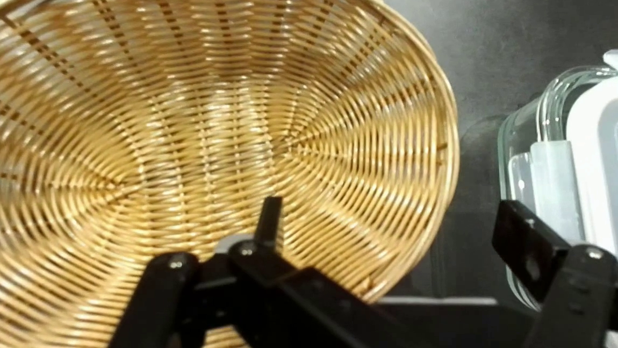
Question: How far from the spot at pixel 497,54 is the spot at pixel 409,120?
a: 9.8 cm
b: 2.0 cm
c: 4.5 cm
Answer: a

Question: Estimate the distance between the camera and the bowl seen at 211,125.
a: 11.0 cm
b: 21.3 cm
Answer: b

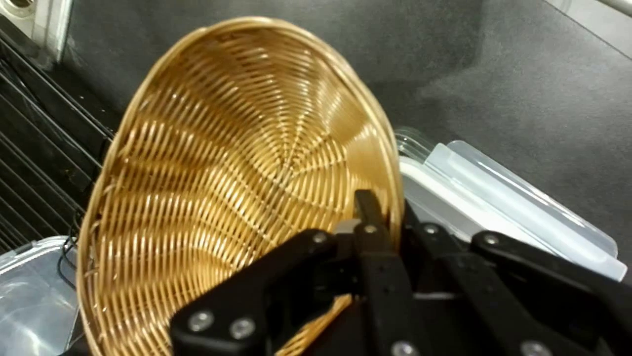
Question: How far from the counter seen at 430,75 is the wicker bowl seen at 221,173?
a: 15.9 cm
b: 34.9 cm
c: 76.3 cm
d: 167.1 cm
Answer: a

Question: Estimate the distance between the camera and the lunch box seen at 503,207.
a: 12.3 cm
b: 21.3 cm
Answer: b

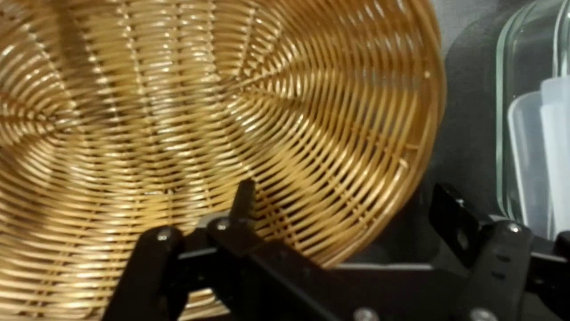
Question: How far from the woven bowl seen at 267,134 is the spot at pixel 500,42?
a: 12.6 cm
b: 7.2 cm
c: 4.2 cm
d: 22.0 cm
Answer: a

Question: Estimate the distance between the camera and the woven bowl seen at 267,134.
a: 133.8 cm
b: 34.4 cm
c: 67.9 cm
d: 17.5 cm
Answer: d

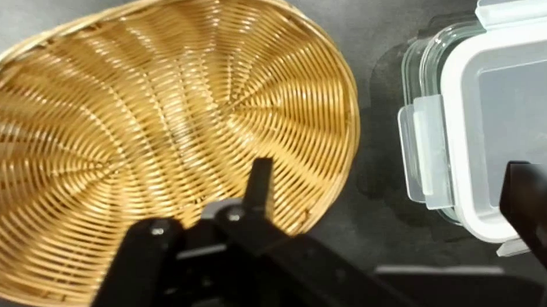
Question: How far from the spot at pixel 255,222 is the spot at pixel 2,270?
a: 19.8 cm
b: 9.2 cm
Answer: a

Question: Estimate the distance between the camera and the spot at pixel 141,119.
a: 28.2 cm
b: 122.4 cm
c: 58.7 cm
Answer: a

